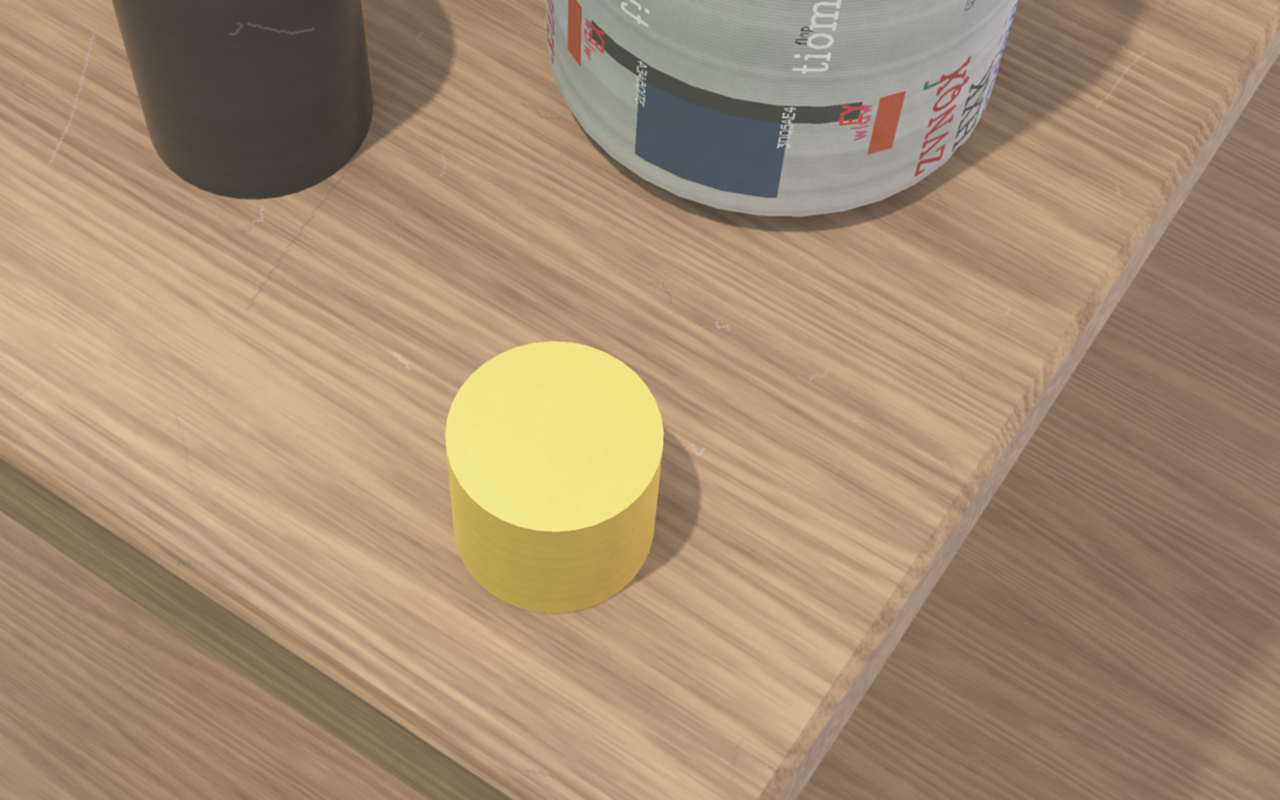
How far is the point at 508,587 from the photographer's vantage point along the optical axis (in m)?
0.269

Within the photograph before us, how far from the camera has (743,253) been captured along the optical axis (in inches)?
12.02

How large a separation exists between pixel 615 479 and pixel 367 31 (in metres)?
0.108

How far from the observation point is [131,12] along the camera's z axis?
0.276 m

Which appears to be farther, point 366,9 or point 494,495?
point 366,9

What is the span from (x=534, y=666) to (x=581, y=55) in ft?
0.302

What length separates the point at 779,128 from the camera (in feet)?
0.929

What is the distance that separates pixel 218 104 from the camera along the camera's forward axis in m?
0.286

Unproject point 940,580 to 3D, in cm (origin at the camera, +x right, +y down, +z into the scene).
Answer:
(18.3, 11.0, 120.0)

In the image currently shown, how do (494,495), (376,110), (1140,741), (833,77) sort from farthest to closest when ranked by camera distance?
(1140,741) > (376,110) > (833,77) > (494,495)

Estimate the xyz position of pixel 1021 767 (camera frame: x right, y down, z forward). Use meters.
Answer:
(0.221, 0.213, 1.142)

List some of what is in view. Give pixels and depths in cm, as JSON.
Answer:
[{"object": "cap", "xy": [554, 475], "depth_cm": 25.5}]

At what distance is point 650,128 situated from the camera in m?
0.293

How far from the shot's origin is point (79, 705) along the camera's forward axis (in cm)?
113.7

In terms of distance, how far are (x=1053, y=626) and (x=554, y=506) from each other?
38.51 inches

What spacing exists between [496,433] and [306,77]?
6.6 cm

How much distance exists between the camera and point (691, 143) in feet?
0.954

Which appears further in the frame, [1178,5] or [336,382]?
[1178,5]
